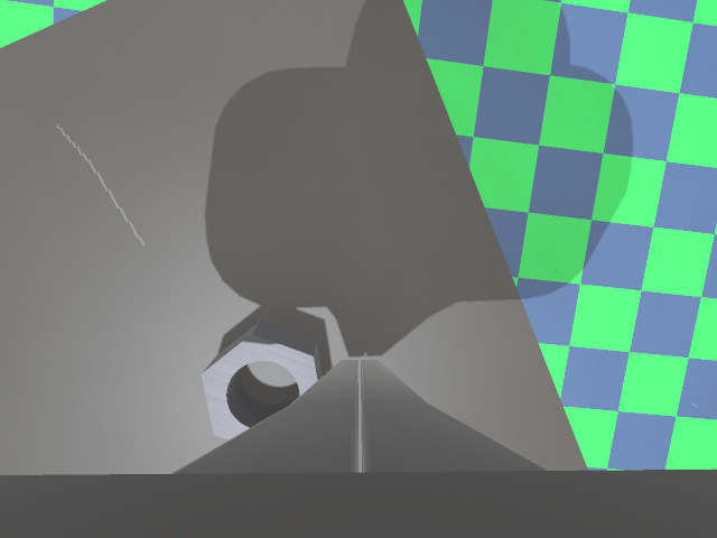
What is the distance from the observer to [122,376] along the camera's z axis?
0.552 ft

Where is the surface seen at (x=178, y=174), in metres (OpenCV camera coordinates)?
(-0.066, -0.035, 0.160)

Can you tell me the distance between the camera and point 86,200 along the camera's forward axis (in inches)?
6.28

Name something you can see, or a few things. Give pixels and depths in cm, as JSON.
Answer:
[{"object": "nut", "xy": [257, 345], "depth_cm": 14.9}]

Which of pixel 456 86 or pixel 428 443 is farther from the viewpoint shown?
pixel 456 86

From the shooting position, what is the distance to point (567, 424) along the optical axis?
0.591 feet

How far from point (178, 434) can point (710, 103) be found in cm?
24.1

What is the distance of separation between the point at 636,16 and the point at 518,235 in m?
0.09

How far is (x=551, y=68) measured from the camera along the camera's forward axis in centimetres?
16.2

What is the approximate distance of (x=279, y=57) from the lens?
0.514 ft

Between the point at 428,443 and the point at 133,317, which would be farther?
the point at 133,317

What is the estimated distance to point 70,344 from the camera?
0.544 ft

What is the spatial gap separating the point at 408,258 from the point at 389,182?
30 millimetres

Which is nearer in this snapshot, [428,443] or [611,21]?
[428,443]

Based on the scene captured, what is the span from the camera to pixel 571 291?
0.17 meters

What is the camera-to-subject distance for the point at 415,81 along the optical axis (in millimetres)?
160

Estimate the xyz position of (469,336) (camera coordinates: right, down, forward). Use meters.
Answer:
(0.044, 0.027, 0.173)

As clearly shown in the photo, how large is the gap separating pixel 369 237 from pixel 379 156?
0.099 feet
